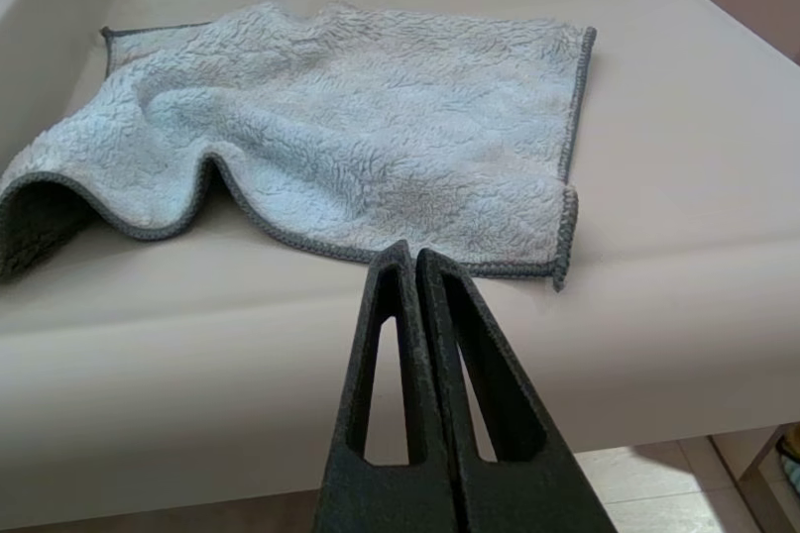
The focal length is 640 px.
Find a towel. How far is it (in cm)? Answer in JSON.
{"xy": [293, 84], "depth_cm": 31.9}
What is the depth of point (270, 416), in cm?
20.9
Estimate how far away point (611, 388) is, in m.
0.217
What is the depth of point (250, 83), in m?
0.312
